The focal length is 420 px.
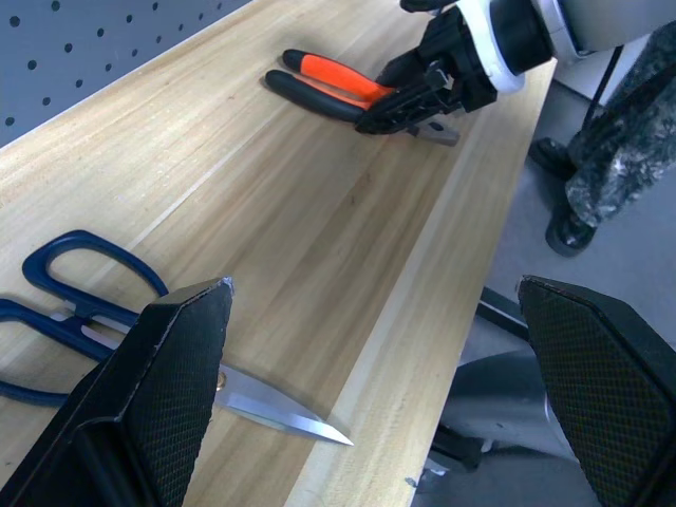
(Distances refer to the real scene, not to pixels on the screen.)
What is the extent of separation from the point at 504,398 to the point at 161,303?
369mm

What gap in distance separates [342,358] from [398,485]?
0.064 meters

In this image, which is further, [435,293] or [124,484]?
[435,293]

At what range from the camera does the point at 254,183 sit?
267 millimetres

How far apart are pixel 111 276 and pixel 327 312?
0.374 ft

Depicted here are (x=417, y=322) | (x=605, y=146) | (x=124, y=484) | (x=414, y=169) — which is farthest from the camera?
(x=605, y=146)

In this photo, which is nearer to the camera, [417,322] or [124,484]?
[124,484]

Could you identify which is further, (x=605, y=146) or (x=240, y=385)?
(x=605, y=146)

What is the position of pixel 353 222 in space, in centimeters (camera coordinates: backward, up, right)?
(-27.0, 2.1, 1.2)

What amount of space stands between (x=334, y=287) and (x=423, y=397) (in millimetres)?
76

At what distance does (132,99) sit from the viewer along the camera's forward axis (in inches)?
11.09

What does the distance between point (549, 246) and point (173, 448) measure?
1.376 m

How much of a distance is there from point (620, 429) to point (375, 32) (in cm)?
42.8

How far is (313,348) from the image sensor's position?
0.714 feet

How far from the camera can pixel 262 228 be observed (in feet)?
0.821

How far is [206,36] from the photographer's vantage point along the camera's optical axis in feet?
1.102

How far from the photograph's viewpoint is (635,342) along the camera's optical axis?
6.6 cm

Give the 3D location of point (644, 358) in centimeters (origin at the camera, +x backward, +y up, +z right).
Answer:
(-6.2, -1.6, 4.7)

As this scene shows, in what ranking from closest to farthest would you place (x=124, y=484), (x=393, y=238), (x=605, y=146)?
(x=124, y=484)
(x=393, y=238)
(x=605, y=146)

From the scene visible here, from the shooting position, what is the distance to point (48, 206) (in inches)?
8.88

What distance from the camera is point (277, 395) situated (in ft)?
0.645

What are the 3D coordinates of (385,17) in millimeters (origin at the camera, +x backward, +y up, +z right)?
(-434, 250, 53)

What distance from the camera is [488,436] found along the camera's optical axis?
41.3 cm
